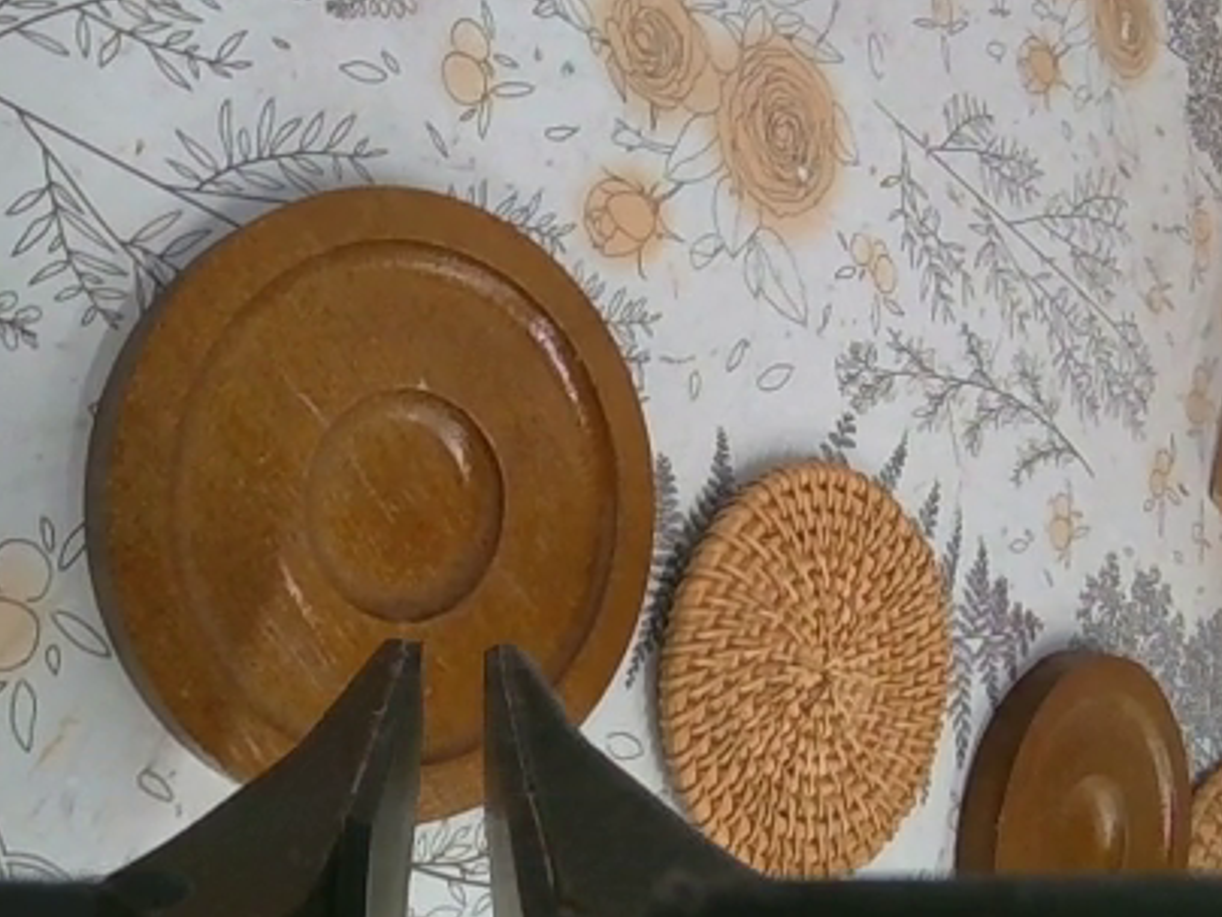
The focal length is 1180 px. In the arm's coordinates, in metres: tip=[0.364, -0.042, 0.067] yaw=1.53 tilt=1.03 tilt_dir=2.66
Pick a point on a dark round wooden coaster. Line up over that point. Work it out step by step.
Dark round wooden coaster: pixel (370, 428)
Where the gripper would land: (273, 641)
Error right in the image ≈ 0.019 m
Error up in the image ≈ 0.035 m
Image right, in the arm's axes = (cos(yaw), sin(yaw)) = (cos(1.53), sin(1.53)) = (0.041, 0.999)
Image up, in the arm's axes = (-sin(yaw), cos(yaw)) = (-0.999, 0.041)
Move = error right × image right + error up × image up = 0.019 × (0.041, 0.999) + 0.035 × (-0.999, 0.041) = (-0.034, 0.020) m
Target = tip + move = (0.364, -0.042) + (-0.034, 0.020) = (0.330, -0.022) m
Length of the move = √((-0.034)² + 0.020²) = 0.039 m
Already lined up (within 0.02 m)? 0.039 ≥ 0.02, so no
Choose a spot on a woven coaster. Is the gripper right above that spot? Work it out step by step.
Woven coaster: pixel (803, 688)
Where the gripper would land: (273, 641)
Error right in the image ≈ 0.132 m
Error up in the image ≈ -0.018 m
Image right, in the arm's axes = (cos(yaw), sin(yaw)) = (cos(1.53), sin(1.53)) = (0.041, 0.999)
Image up, in the arm's axes = (-sin(yaw), cos(yaw)) = (-0.999, 0.041)
Move = error right × image right + error up × image up = 0.132 × (0.041, 0.999) + (-0.018) × (-0.999, 0.041) = (0.023, 0.131) m
Target = tip + move = (0.364, -0.042) + (0.023, 0.131) = (0.387, 0.089) m
Length of the move = √(0.023² + 0.131²) = 0.133 m
Lined up (within 0.02 m)? 0.133 ≥ 0.02, so no
